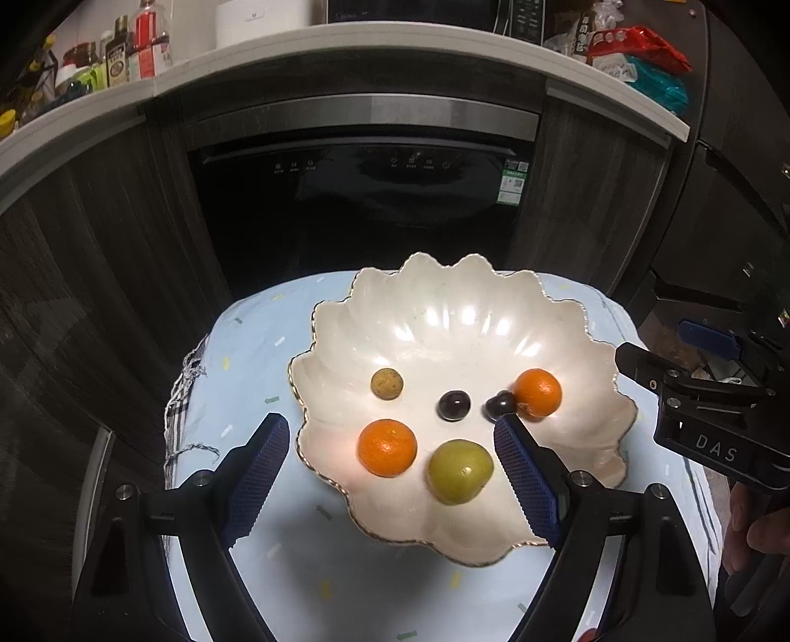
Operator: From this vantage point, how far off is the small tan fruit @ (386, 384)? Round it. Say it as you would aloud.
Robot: Twenty-five centimetres
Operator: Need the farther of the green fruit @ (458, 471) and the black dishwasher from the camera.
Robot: The black dishwasher
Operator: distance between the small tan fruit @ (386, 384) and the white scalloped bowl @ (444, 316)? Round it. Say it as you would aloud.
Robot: Eleven centimetres
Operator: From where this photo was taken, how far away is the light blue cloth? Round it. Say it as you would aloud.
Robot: Thirty centimetres
